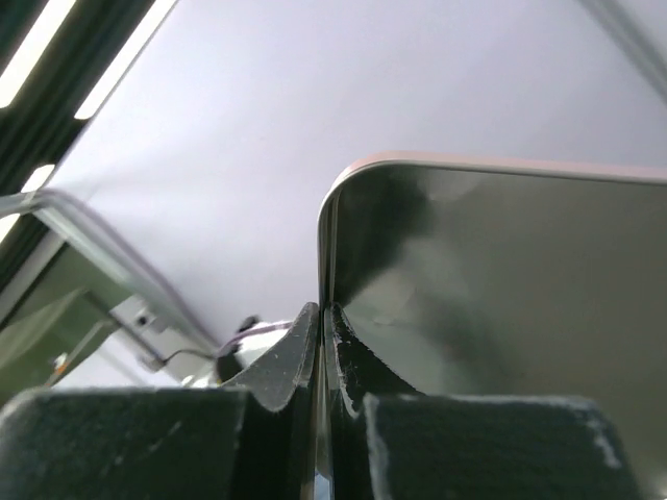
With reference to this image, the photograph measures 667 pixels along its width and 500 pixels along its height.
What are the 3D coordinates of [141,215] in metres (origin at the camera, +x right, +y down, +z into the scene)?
(-0.400, -0.080, 0.846)

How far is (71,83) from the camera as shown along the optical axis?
87.96 inches

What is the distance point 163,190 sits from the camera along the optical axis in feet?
2.720

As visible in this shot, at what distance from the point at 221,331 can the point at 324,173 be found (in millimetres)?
427

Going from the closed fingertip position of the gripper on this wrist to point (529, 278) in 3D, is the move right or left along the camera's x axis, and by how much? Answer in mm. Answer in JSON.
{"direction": "right", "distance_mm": 86}

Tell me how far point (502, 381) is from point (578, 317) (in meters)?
0.046

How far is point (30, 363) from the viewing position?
9.657ft

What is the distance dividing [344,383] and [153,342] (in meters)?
0.924

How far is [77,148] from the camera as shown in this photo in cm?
81.4

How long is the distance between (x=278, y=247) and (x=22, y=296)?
10.420 ft

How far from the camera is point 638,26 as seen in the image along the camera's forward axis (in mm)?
685

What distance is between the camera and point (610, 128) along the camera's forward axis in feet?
2.490

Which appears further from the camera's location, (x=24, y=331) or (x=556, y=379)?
(x=24, y=331)

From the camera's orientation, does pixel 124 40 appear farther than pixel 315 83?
Yes

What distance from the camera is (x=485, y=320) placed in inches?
7.19

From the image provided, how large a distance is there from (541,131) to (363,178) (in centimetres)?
77.2

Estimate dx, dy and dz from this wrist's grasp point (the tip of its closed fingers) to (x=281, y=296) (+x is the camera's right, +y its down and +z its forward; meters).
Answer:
(-0.108, 0.073, 0.741)

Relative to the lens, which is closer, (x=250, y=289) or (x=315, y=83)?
(x=315, y=83)

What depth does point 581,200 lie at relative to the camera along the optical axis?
0.148 metres

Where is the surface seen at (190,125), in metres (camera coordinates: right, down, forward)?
(-0.278, -0.249, 0.790)

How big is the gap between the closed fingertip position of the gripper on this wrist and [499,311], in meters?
0.084

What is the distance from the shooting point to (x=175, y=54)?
75.5 cm

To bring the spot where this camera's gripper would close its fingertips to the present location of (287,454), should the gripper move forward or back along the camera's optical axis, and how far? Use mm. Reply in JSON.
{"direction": "back", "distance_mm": 97}

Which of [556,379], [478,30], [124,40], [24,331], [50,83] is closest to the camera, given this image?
[556,379]

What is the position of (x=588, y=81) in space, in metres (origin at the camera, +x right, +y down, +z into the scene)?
(0.467, -0.315, 0.739)

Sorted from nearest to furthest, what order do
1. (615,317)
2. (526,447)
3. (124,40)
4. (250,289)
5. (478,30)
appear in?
(526,447) < (615,317) < (478,30) < (250,289) < (124,40)

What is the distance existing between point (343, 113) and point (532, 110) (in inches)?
13.93
